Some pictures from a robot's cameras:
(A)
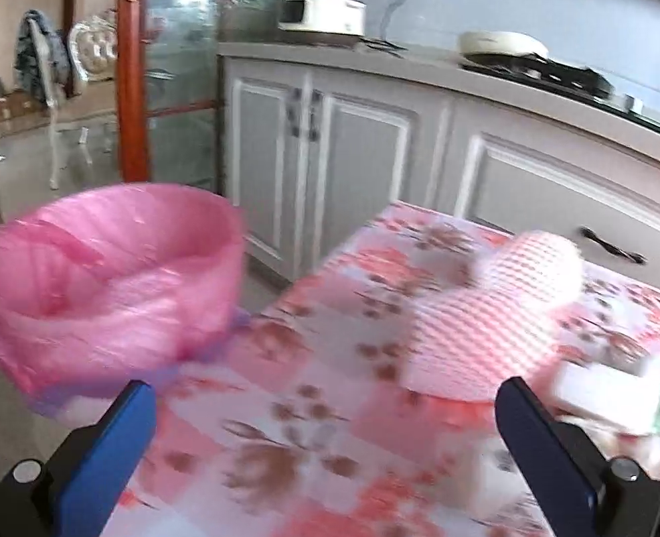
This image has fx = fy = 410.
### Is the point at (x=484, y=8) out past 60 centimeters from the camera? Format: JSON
{"result": true}

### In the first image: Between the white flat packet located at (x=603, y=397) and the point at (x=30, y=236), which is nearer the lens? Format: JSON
{"result": "white flat packet located at (x=603, y=397)"}

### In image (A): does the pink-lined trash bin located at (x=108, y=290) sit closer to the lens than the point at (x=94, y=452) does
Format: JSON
{"result": false}

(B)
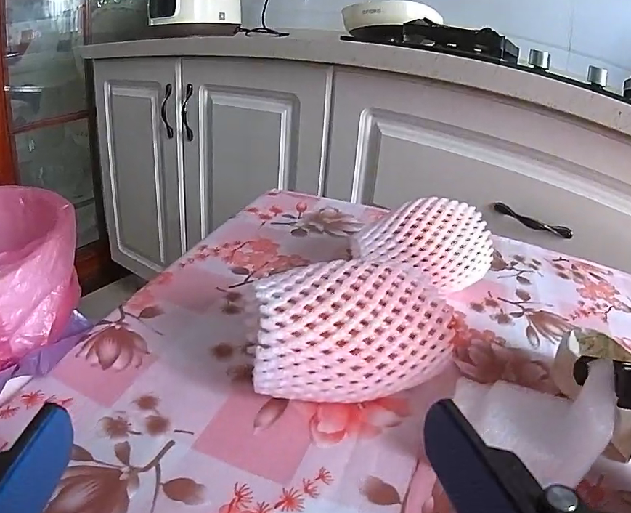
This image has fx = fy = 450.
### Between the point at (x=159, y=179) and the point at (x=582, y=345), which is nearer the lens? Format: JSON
{"result": "point at (x=582, y=345)"}

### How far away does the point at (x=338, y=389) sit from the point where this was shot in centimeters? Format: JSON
{"result_cm": 23.2}

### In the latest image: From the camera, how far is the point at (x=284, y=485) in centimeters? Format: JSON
{"result_cm": 20.1}

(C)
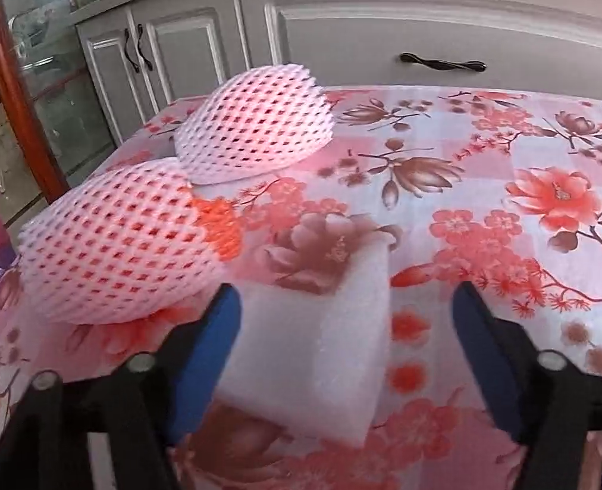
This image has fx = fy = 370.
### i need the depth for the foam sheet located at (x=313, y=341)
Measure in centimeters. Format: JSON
{"result_cm": 17.2}

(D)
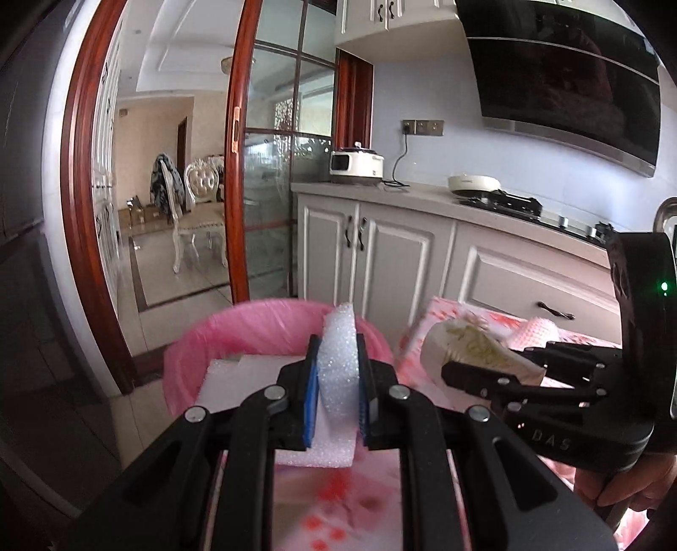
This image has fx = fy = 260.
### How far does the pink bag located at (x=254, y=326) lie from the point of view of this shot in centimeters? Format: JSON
{"result_cm": 36.8}

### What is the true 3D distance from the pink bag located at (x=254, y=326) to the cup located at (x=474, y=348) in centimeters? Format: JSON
{"result_cm": 30.7}

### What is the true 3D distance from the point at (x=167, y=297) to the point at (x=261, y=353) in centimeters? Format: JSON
{"result_cm": 177.2}

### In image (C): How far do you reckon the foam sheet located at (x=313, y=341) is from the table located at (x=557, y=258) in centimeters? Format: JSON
{"result_cm": 14.4}

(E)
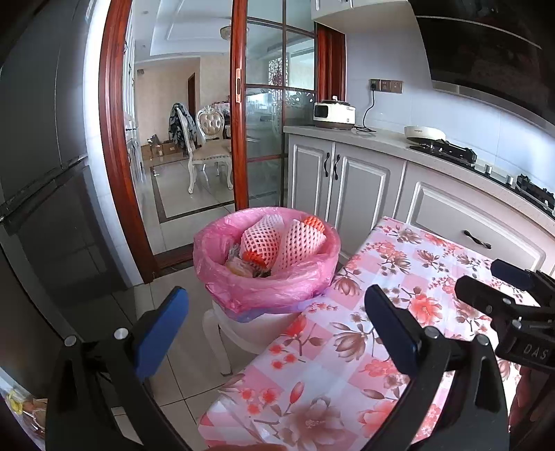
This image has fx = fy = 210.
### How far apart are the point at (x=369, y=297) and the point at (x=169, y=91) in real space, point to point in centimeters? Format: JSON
{"result_cm": 588.2}

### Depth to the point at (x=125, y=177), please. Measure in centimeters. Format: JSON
{"result_cm": 89.8}

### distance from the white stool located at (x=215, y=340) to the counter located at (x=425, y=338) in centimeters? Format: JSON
{"result_cm": 62.5}

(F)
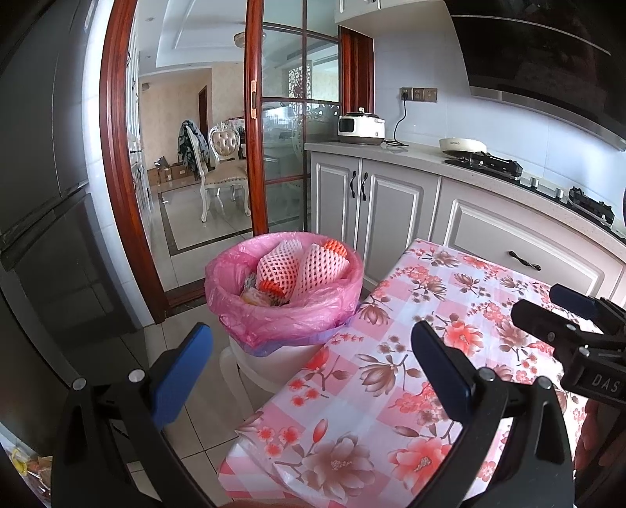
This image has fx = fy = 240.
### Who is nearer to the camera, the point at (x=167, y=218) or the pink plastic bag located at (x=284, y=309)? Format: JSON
{"result": "pink plastic bag located at (x=284, y=309)"}

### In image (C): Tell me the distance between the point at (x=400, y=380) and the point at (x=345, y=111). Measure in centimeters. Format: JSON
{"result_cm": 27.6}

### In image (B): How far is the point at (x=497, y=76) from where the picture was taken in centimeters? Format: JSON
{"result_cm": 54.7}

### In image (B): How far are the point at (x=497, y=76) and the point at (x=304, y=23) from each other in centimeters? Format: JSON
{"result_cm": 93.8}

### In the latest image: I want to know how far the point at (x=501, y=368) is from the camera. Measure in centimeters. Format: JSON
{"result_cm": 25.2}

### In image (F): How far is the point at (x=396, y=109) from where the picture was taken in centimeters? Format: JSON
{"result_cm": 127.1}

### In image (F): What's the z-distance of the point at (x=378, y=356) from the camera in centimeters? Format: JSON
{"result_cm": 30.9}

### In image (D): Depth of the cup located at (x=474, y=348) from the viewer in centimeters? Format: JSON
{"result_cm": 14.8}

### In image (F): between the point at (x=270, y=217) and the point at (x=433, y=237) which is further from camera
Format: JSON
{"result": "point at (x=270, y=217)"}

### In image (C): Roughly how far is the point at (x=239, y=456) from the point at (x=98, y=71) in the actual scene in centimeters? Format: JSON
{"result_cm": 122.0}

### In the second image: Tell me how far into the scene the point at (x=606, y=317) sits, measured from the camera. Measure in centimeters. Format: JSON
{"result_cm": 37.7}

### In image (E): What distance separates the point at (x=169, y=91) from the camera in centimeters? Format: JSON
{"result_cm": 401.8}

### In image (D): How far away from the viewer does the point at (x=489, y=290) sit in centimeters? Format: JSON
{"result_cm": 68.2}

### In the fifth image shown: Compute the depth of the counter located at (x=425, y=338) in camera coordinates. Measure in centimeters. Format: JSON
{"result_cm": 5.9}

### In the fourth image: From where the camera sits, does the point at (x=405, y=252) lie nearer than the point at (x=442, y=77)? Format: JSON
{"result": true}

